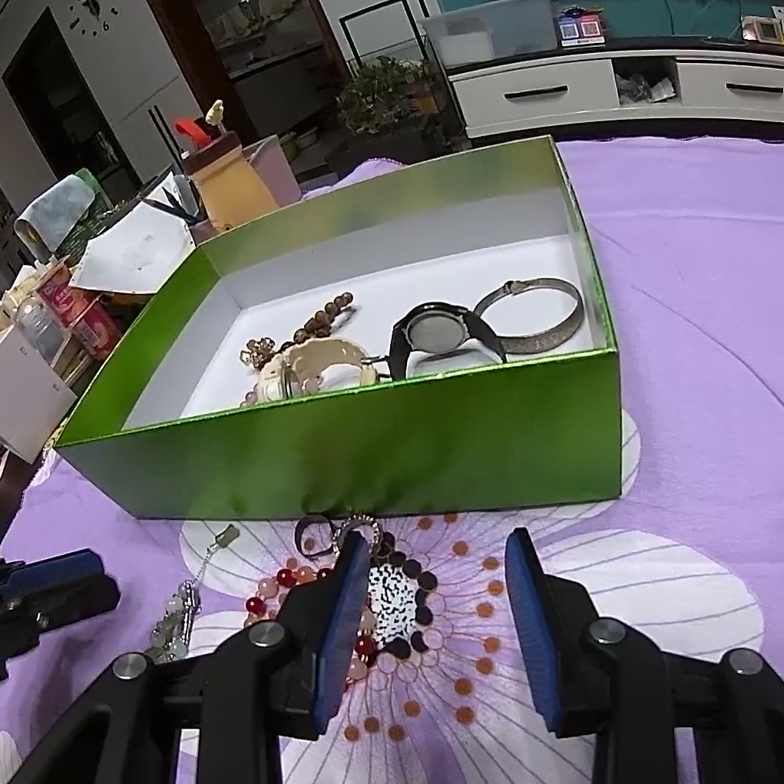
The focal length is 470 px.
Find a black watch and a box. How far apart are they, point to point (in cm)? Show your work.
Black watch: at (435, 327), depth: about 22.7 cm
Box: at (473, 431), depth: about 14.3 cm
Offset across the image: about 5.1 cm
Depth offset = 22.7 - 14.3 = 8.4 cm
Total distance = sqrt(offset across the image^2 + depth offset^2) = sqrt(5.1^2 + 8.4^2) = 9.8 cm
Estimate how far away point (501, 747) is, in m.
0.122
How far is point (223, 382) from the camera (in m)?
0.305
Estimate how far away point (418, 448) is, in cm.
15.2
